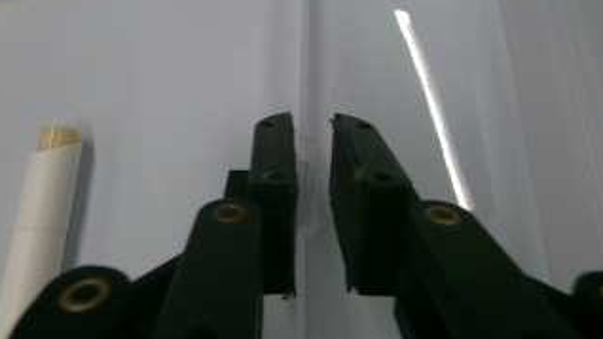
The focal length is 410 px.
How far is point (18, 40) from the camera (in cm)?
13.7
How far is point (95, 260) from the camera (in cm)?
11.2
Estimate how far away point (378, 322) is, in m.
0.11
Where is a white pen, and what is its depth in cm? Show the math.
Pixel: (48, 188)
Opposite edges: (14, 233), (63, 243)
Size in the image = sqrt((63 - 14)^2 + (243 - 233)^2) = 50 px
True size: about 1.2 cm
Depth = focal length * true size / size in the image = 410 * 1.2 / 50 = 9.8 cm
